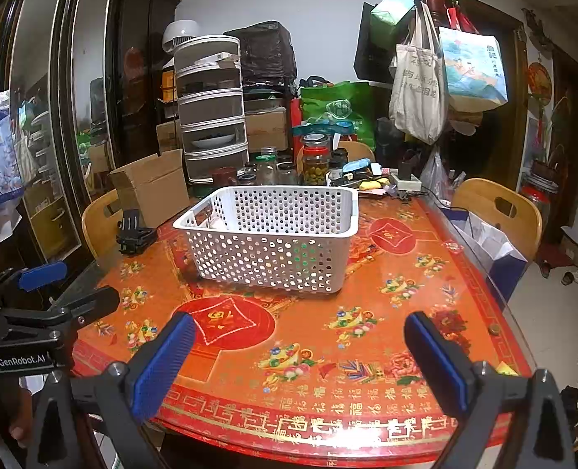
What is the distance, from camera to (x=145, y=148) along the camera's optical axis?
1.201 metres

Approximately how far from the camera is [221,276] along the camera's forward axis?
44.1 cm

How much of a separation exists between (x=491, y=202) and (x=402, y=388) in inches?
29.15

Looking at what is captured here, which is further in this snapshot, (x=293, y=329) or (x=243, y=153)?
(x=243, y=153)

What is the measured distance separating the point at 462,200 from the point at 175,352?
0.941 m

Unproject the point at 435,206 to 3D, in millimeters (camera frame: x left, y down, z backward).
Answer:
(-465, -92, -715)

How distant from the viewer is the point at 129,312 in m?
0.394

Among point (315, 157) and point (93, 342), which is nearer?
point (93, 342)

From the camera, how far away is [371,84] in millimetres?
1257

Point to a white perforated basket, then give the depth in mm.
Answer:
(274, 241), 362 mm

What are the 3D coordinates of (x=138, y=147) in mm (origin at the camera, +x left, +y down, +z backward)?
(811, -469, -1137)

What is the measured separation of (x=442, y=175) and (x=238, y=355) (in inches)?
39.90

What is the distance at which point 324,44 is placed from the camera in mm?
1278

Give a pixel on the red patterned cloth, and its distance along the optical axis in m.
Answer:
(302, 340), 0.340 m

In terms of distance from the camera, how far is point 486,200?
0.673 m

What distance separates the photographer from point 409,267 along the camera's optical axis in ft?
1.510

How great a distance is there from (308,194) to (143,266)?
1.363ft

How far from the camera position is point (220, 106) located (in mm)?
750

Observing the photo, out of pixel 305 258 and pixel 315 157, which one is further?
pixel 315 157
